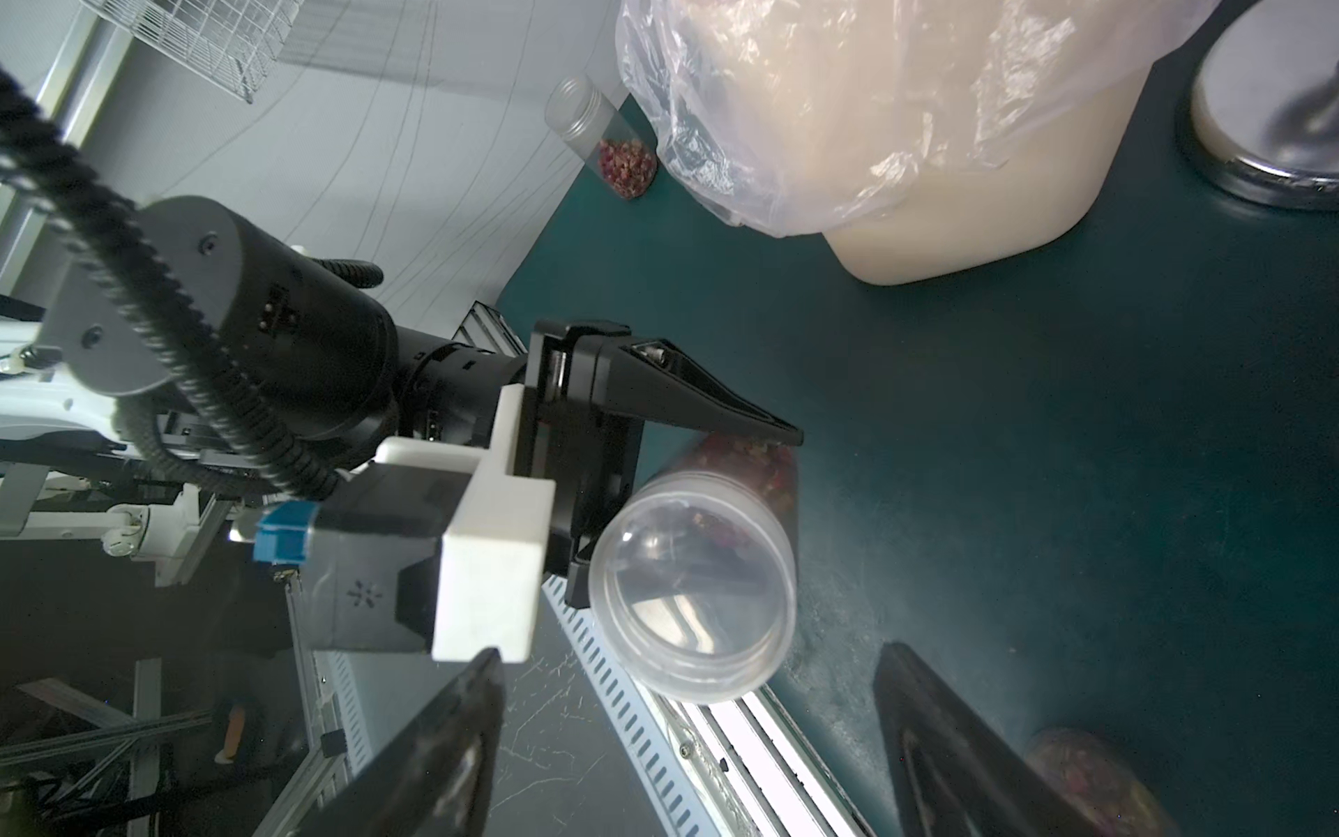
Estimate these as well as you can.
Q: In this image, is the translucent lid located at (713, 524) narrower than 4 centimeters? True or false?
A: false
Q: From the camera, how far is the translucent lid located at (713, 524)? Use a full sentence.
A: Relative to the camera, the translucent lid located at (713, 524) sits at a depth of 13.1 centimeters.
